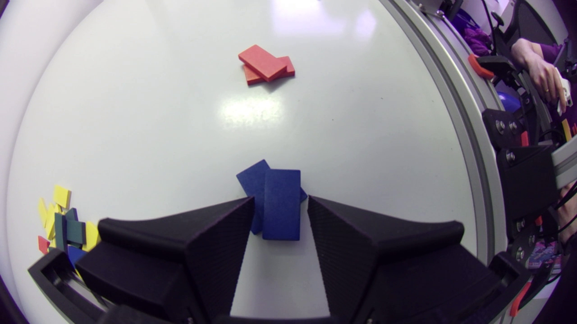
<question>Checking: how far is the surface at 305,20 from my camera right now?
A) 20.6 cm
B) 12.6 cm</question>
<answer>A)</answer>
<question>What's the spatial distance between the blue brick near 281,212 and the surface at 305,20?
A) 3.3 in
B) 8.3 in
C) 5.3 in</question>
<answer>B)</answer>
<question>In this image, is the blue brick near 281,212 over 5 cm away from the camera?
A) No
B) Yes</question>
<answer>B)</answer>
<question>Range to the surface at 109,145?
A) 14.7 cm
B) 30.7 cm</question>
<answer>A)</answer>
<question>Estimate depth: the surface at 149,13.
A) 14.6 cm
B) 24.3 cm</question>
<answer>B)</answer>
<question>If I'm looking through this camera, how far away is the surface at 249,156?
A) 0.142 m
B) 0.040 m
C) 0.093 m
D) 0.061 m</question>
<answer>A)</answer>
